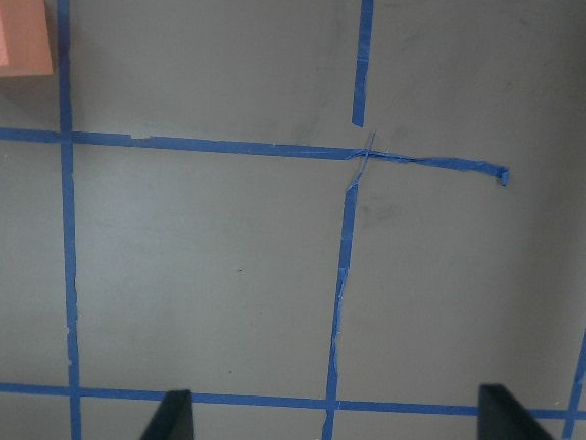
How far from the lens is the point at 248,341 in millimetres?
435

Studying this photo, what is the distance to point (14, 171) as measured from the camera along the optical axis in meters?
0.402

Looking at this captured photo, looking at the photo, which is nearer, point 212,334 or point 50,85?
point 50,85

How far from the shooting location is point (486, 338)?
436 mm

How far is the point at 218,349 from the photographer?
0.436 m

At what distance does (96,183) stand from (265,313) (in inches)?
7.33

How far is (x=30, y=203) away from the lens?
1.338ft

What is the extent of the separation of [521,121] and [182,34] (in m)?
0.290

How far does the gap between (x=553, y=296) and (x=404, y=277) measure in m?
0.140

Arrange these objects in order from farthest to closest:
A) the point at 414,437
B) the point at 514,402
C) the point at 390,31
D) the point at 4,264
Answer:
1. the point at 414,437
2. the point at 4,264
3. the point at 390,31
4. the point at 514,402

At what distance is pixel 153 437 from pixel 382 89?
1.106 feet

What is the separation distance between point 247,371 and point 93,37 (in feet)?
1.045

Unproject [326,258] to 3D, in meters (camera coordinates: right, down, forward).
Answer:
(0.030, 0.034, 0.419)

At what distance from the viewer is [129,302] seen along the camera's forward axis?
42.6 cm

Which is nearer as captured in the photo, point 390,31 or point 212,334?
point 390,31

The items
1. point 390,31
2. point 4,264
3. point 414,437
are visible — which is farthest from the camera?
point 414,437

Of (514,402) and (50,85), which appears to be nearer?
(514,402)

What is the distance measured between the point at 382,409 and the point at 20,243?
0.367 metres

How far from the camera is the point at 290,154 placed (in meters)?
0.401

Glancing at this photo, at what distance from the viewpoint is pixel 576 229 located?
0.415m

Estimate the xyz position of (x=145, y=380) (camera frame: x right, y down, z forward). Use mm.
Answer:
(-139, 152, 442)

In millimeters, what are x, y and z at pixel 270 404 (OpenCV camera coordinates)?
(-22, 177, 449)

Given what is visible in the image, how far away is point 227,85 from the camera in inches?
15.31
